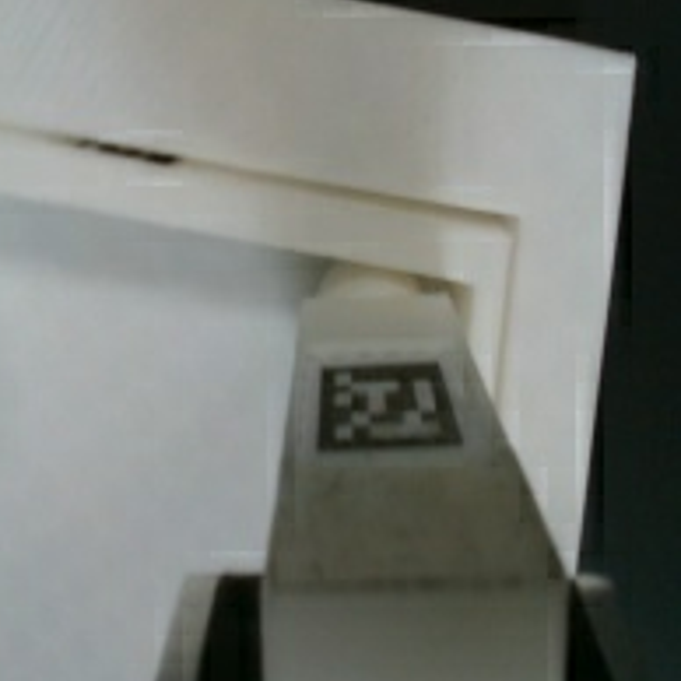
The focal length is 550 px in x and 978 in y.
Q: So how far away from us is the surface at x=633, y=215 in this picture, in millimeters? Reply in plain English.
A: Seen from the camera, the surface at x=633, y=215 lies at a depth of 137 millimeters.
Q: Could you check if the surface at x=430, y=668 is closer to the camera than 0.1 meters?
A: yep
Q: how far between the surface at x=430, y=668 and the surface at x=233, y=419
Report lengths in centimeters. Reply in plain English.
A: Measured in 3D, the distance from the surface at x=430, y=668 to the surface at x=233, y=419 is 9.3 centimeters.
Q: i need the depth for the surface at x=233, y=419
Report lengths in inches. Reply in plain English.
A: Measured from the camera, the surface at x=233, y=419 is 5.6 inches away.
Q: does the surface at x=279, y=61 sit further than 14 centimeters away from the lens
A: nope
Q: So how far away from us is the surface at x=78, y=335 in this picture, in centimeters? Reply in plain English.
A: Measured from the camera, the surface at x=78, y=335 is 14.0 centimeters away.
